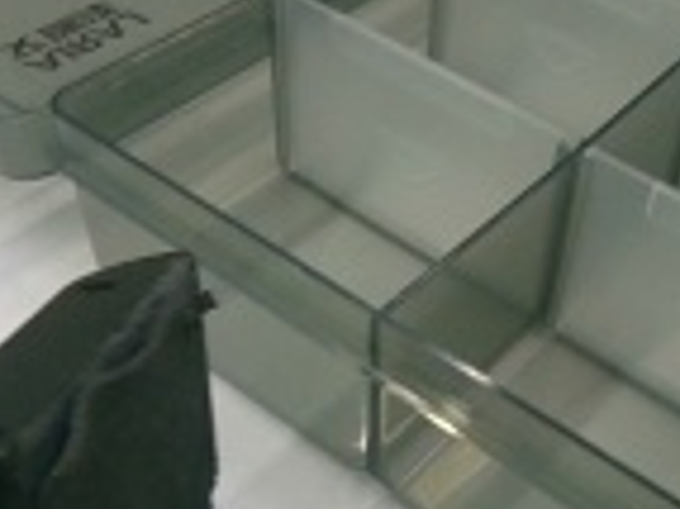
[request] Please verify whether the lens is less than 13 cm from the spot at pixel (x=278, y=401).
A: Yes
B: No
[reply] B
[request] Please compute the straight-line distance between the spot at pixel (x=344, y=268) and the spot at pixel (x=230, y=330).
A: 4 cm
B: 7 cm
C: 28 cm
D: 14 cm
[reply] A
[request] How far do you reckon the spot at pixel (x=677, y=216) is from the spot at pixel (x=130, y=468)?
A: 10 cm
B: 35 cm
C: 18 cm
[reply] A
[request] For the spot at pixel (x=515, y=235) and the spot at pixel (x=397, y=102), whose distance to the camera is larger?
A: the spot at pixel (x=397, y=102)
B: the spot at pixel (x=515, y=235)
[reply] A
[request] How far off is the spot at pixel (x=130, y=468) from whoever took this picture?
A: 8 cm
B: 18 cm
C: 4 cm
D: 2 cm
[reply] A
